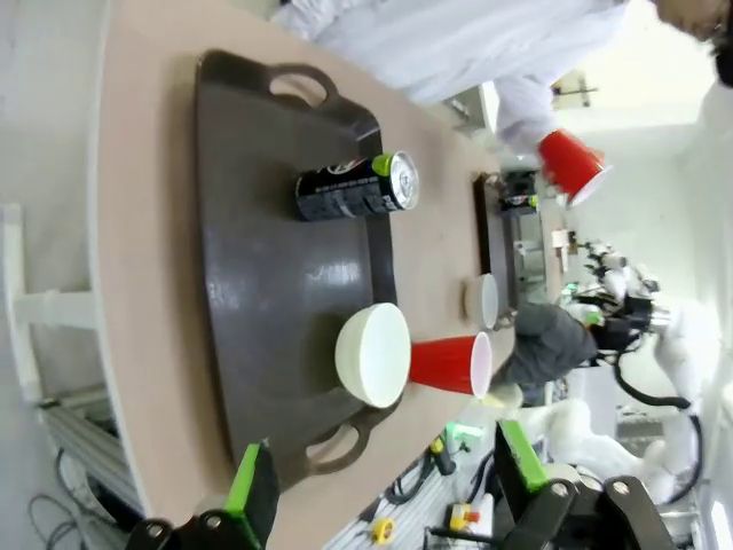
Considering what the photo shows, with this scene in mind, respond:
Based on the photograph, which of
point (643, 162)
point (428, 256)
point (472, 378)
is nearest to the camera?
point (472, 378)

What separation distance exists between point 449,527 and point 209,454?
907mm

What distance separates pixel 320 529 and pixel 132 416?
0.267 m

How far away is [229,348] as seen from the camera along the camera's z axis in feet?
1.128

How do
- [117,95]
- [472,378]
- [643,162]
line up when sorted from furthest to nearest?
[643,162] → [472,378] → [117,95]

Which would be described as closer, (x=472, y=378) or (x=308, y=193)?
(x=308, y=193)

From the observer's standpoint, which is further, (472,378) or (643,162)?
(643,162)

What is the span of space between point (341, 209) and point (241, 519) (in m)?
0.324

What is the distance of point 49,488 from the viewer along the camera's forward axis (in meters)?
0.792

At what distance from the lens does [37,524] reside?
28.85 inches

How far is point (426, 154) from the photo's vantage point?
70.2 cm

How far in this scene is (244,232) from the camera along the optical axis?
0.364 m

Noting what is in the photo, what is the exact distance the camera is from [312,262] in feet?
1.443

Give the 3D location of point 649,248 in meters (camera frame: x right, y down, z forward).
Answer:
(3.029, -0.372, 3.552)

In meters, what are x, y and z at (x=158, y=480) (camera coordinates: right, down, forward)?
(-0.157, 0.155, 0.277)

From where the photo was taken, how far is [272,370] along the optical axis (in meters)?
0.384

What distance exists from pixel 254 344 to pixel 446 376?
10.29 inches

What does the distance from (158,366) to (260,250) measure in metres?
0.146

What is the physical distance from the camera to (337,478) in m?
0.444

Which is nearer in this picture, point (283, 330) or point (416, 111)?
point (283, 330)

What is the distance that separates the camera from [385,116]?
1.925 ft

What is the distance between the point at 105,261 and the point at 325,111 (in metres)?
0.307

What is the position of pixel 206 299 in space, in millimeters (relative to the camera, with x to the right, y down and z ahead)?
(-122, 13, 322)
